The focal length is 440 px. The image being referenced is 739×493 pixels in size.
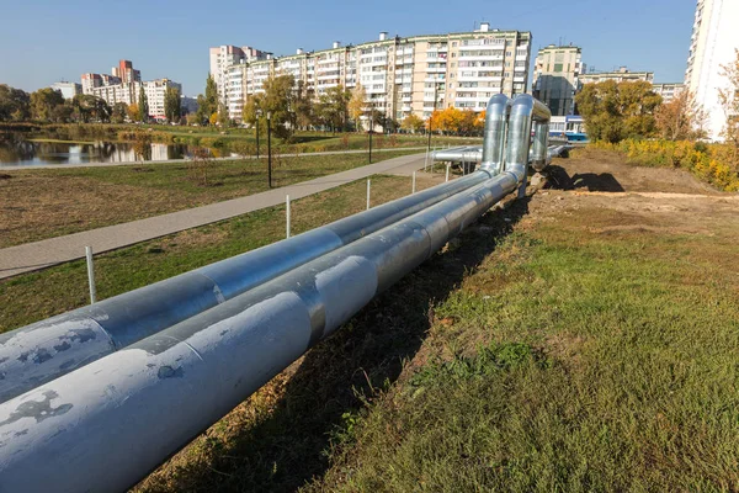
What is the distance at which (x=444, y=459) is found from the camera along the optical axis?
2.80m

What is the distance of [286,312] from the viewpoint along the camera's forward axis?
338 cm

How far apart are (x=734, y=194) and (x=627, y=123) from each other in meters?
28.8

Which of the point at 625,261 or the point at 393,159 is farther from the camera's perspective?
the point at 393,159

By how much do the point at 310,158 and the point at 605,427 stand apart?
30412mm

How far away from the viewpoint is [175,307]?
12.1 feet

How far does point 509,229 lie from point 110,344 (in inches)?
345

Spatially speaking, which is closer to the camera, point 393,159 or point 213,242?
point 213,242

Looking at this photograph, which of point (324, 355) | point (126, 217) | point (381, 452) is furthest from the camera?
point (126, 217)

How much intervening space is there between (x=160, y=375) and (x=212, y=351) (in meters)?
0.35

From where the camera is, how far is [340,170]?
974 inches

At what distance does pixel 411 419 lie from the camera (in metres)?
3.34

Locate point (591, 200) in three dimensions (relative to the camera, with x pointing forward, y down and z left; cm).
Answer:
(1409, -148, -713)

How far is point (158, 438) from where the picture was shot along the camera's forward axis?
2371 mm

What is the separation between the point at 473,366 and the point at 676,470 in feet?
5.37

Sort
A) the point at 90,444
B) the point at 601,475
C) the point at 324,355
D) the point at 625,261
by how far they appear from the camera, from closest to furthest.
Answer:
the point at 90,444 < the point at 601,475 < the point at 324,355 < the point at 625,261

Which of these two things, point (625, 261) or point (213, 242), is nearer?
point (625, 261)

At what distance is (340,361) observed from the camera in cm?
478

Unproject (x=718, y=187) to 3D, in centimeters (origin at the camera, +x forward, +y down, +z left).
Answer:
(2211, -294, -1757)

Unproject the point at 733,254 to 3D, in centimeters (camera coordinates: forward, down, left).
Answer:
(742, 14, -615)

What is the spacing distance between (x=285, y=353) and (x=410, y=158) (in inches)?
1171

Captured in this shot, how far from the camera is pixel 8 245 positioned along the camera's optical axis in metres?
9.32

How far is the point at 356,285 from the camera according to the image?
4340 millimetres
